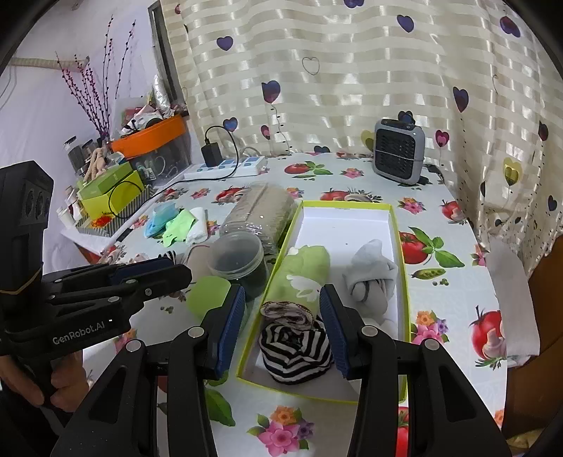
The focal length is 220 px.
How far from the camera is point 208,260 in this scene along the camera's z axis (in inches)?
9.63

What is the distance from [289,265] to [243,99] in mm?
524

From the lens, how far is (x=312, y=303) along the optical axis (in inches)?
7.80

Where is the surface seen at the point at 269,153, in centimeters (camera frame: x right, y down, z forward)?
(-3.5, -25.8, 64.7)

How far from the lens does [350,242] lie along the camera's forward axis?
306 millimetres

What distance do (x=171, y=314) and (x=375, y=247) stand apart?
0.28 metres

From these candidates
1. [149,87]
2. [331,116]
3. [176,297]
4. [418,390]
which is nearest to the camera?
[418,390]

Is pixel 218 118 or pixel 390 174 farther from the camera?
pixel 218 118

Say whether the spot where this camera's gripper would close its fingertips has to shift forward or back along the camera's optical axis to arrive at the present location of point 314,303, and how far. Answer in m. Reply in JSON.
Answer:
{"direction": "forward", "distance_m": 0.070}

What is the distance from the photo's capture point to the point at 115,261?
14.90 inches

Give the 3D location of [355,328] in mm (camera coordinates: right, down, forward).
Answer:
(32, 39, 81)

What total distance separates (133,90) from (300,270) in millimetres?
982

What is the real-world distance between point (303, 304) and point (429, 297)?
16.2 cm

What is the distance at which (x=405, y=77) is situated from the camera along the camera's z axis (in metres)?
0.35

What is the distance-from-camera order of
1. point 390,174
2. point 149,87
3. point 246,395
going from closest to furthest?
point 246,395, point 390,174, point 149,87

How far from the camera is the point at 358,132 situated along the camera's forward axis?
50.9cm

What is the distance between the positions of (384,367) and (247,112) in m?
0.66

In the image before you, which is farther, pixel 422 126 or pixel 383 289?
pixel 422 126

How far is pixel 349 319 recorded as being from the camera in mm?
87

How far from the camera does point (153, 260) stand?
0.16 m

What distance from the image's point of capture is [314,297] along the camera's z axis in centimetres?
20.5

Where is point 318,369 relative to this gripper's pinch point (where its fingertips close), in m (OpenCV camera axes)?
(0.035, 0.088, 0.044)

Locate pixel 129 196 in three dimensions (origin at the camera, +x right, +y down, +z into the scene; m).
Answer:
(-0.476, -0.125, 0.555)

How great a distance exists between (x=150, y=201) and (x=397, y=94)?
2.508 ft

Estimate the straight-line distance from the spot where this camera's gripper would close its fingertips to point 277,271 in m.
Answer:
0.12

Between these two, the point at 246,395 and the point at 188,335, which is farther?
the point at 246,395

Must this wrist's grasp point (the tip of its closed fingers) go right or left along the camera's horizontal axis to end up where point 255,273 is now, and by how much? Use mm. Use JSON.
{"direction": "left", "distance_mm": 29}
